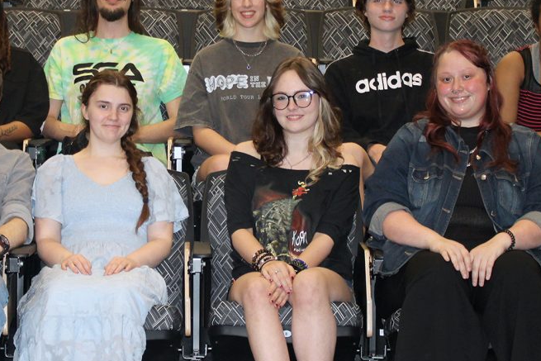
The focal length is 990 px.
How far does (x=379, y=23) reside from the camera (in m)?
3.52

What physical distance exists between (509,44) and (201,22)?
133 cm

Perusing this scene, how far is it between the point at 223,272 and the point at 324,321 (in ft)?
1.57

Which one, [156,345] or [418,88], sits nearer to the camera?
[156,345]

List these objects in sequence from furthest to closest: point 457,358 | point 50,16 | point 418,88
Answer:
point 50,16
point 418,88
point 457,358

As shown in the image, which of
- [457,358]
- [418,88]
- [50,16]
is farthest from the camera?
[50,16]

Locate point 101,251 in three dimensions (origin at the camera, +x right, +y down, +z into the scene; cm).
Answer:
(-49, 21, 287)

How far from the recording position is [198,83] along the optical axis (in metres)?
3.56

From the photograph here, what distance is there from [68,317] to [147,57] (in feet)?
4.61

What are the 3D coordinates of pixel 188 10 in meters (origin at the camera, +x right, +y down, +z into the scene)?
(-0.37, -0.76, 4.46)

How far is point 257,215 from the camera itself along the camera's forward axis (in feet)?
9.68

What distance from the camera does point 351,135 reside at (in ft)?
11.2

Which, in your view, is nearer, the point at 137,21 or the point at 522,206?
the point at 522,206

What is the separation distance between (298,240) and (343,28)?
1657 mm

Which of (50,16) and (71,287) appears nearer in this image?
(71,287)

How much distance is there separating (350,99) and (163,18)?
3.81 feet

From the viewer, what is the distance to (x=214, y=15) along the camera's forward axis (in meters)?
3.96

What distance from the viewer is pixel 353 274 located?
2977 millimetres

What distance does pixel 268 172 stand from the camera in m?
2.99

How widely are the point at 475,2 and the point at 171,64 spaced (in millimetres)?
1728

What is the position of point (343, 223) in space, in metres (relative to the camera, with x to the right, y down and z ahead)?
(0.21, 0.13, 2.91)

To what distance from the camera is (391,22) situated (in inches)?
138

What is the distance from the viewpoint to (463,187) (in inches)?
113
